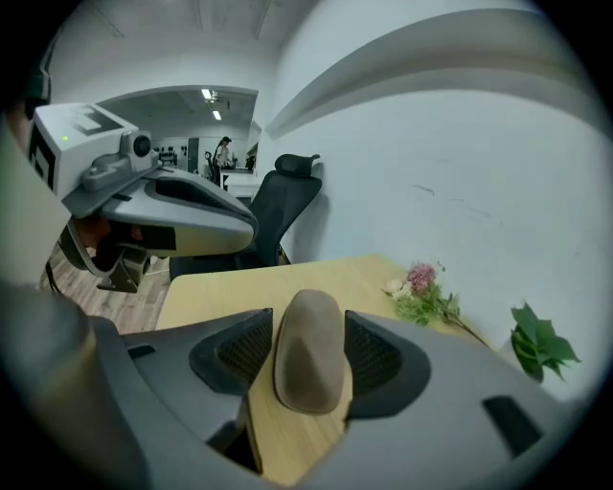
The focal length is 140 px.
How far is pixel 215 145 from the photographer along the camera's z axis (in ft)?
13.72

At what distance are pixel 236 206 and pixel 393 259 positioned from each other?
1.646ft

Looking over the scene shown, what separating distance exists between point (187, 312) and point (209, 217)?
0.686ft

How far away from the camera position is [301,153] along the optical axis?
1034 mm

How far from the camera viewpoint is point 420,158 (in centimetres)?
33.9

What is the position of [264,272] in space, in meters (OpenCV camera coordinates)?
(-0.097, 0.063, 0.303)

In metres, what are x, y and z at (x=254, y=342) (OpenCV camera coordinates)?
(-0.033, 0.060, 0.075)

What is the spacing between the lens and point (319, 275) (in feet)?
1.07

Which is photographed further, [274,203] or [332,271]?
[274,203]

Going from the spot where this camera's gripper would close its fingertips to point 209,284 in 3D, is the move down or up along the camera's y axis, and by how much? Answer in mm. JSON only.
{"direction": "down", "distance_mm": 27}

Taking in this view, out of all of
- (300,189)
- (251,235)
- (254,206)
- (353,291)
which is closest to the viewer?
(251,235)

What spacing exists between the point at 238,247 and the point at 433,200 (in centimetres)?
47.9

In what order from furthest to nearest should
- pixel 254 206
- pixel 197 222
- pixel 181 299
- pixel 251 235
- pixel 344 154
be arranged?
pixel 254 206
pixel 344 154
pixel 181 299
pixel 251 235
pixel 197 222

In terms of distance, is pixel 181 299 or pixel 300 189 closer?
pixel 181 299

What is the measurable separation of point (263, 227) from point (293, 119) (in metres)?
1.14

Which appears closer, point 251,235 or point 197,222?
point 197,222

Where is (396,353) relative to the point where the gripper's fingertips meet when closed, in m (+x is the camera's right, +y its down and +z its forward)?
(0.042, -0.008, -0.061)

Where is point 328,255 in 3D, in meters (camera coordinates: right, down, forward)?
(0.107, 0.067, 0.826)

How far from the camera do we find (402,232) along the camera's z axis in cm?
42.7

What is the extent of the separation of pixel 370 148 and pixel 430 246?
1.409 ft

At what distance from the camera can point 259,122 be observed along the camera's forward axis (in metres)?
1.63

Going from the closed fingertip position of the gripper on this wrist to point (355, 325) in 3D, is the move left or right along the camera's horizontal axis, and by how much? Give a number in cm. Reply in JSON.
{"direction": "right", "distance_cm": 3.6}

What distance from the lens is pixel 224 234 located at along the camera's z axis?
90 mm

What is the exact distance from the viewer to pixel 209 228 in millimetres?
80

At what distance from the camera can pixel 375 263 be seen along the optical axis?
41.5 centimetres

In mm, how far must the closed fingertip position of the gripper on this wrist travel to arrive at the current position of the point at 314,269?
237

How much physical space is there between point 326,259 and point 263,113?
2.16 m
